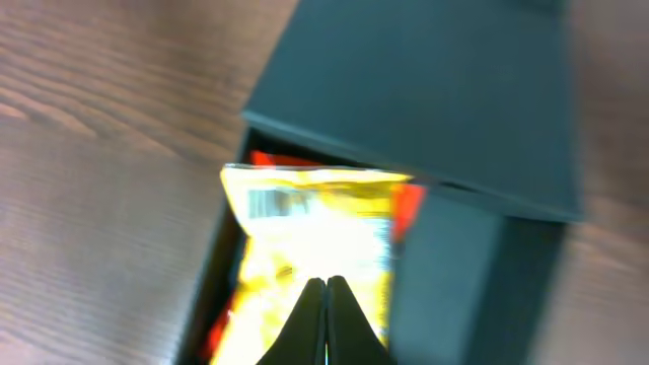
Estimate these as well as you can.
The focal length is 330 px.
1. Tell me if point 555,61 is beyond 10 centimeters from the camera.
Yes.
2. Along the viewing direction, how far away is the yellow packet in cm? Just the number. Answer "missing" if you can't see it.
19.0
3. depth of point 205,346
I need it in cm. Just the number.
23.5
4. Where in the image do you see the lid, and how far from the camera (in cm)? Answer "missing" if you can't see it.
426,92, 19.7 centimeters
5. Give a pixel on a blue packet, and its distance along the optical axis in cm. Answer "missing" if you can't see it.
missing
